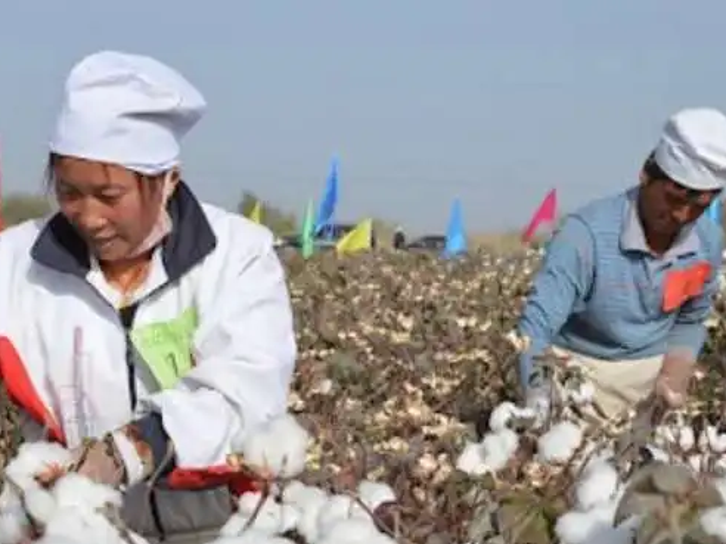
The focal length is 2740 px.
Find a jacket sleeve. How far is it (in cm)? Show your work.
Position in the image: (229, 358)
Edges: (188, 468), (270, 235)
Apparent span = √((270 − 188)² + (468 − 235)²) = 247 px
Physical span ≈ 38.5 cm
Distance = focal length × physical span / apparent span = 2740 × 38.5 / 247 = 427.1 cm
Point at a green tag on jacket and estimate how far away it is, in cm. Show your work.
Position in the image: (167, 347)
Edges: (158, 386), (188, 308)
Apparent span = √((188 − 158)² + (386 − 308)²) = 84 px
Physical span ≈ 13.4 cm
Distance = focal length × physical span / apparent span = 2740 × 13.4 / 84 = 437.1 cm
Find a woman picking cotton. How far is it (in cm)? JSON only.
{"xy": [98, 326], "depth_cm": 444.1}
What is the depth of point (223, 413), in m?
4.137
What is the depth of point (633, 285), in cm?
655.8
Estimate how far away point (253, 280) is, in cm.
440.8
